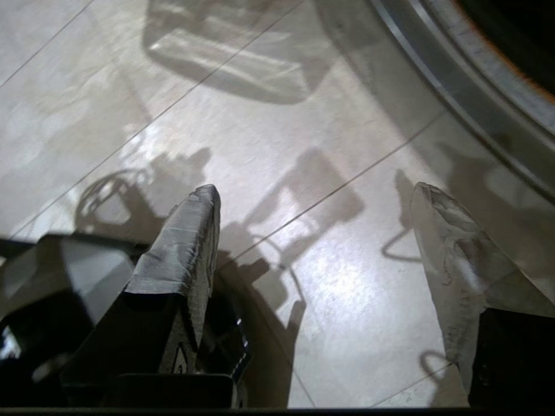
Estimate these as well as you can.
What's the range from the camera to the spot at <143, 103>?
76.7 centimeters
How far away from the viewer does the spot at <12, 194> sit?
85.8 centimeters
The spot at <306, 175> vs the spot at <414, 39>: how much deeper into the scene is the first?
32.6 centimeters
Which of the spot at <466, 190> and the spot at <108, 211> is at the greater distance from the camera?
the spot at <108, 211>
